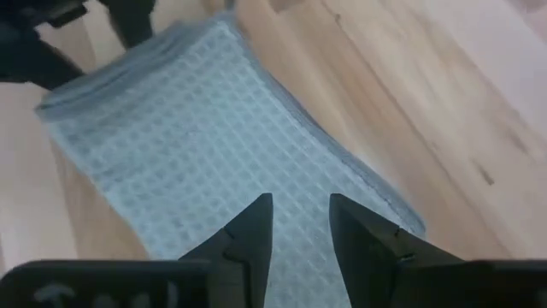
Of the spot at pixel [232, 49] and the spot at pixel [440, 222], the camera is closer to the spot at pixel [440, 222].
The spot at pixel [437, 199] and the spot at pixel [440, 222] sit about 1.2 centimetres from each other.
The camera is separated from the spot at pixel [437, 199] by 15.1 centimetres.
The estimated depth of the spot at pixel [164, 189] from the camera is 15.9 centimetres.
